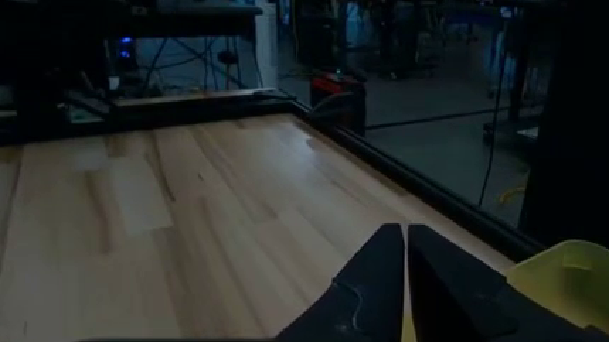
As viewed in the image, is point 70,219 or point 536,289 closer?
point 536,289

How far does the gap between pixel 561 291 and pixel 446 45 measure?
196.79 inches

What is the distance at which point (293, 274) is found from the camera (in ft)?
1.257

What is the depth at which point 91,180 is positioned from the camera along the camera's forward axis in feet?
1.833

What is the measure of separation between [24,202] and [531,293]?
492 mm

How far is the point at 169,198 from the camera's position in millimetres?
511

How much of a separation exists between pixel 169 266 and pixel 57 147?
35.4 cm

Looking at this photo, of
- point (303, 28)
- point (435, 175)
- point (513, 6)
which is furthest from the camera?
point (303, 28)

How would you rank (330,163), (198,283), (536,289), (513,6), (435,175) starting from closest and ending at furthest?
(536,289), (198,283), (330,163), (435,175), (513,6)

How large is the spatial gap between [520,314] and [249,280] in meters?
0.332

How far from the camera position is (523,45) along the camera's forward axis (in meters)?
3.011

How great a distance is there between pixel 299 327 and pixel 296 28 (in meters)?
4.895

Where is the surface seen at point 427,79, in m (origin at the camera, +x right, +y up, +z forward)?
(1.306, 0.969, 4.745)

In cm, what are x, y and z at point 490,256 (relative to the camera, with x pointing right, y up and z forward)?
(16.9, -7.8, 39.8)

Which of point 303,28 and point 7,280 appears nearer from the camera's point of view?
point 7,280

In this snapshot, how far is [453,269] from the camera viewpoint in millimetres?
77

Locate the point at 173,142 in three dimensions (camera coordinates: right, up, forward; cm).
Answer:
(-18.2, 4.1, 67.5)

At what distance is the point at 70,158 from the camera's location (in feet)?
2.029

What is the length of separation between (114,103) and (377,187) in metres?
0.461

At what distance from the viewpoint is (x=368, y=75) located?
4.802m

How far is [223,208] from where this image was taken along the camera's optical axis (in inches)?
19.27

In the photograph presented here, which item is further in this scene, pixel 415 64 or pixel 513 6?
pixel 415 64

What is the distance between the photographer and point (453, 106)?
12.625 feet
